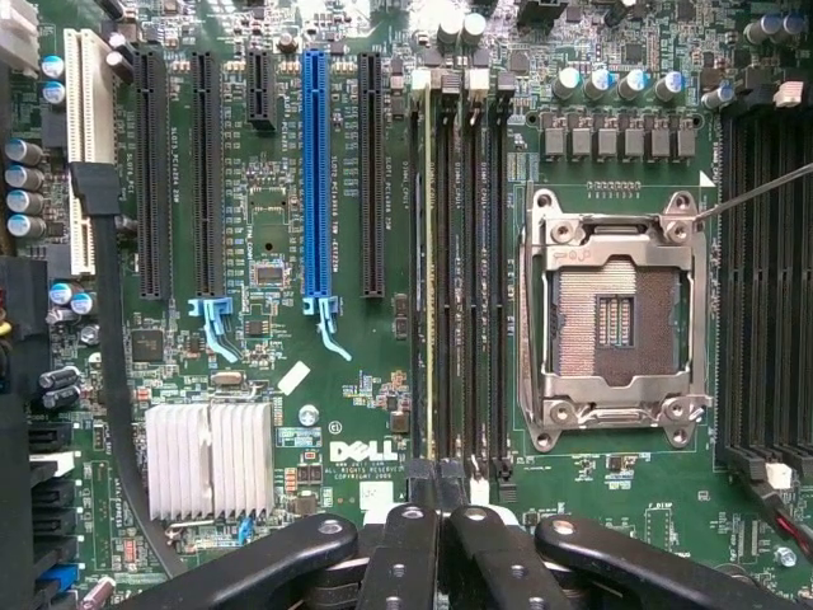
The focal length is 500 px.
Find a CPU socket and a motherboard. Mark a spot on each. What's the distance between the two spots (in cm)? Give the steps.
CPU socket: pixel (611, 324), depth ~ 19.6 cm
Motherboard: pixel (410, 238), depth ~ 19.4 cm
Gap in the image plane ~ 8.6 cm
Depth gap = 19.6 - 19.4 = 0.2 cm
Distance = sqrt(gap in the image plane**2 + depth gap**2) = sqrt(8.6**2 + 0.2**2) = 8.6 cm
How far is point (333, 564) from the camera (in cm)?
9.2
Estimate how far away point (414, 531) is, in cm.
9.9
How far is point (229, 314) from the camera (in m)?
0.192
